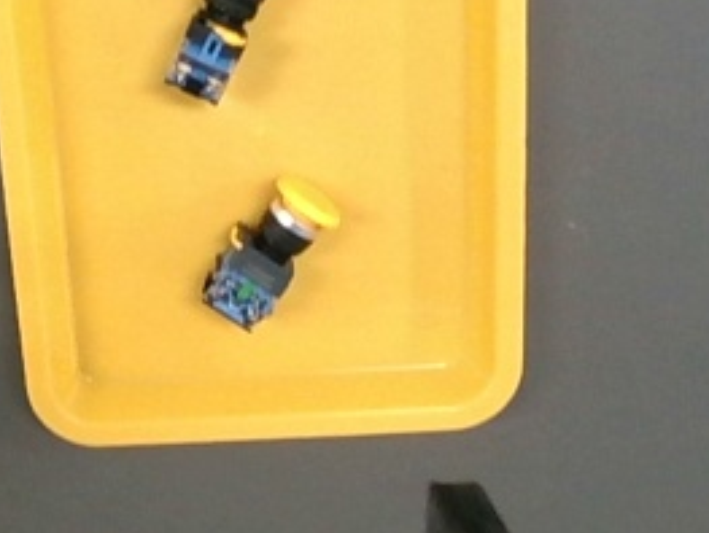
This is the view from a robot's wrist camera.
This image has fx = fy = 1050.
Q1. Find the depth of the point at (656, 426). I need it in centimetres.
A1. ~64.0 centimeters

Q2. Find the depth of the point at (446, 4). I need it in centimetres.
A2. ~53.7 centimeters

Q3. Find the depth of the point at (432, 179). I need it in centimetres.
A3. ~56.9 centimeters

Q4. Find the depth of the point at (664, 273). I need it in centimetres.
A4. ~60.8 centimeters

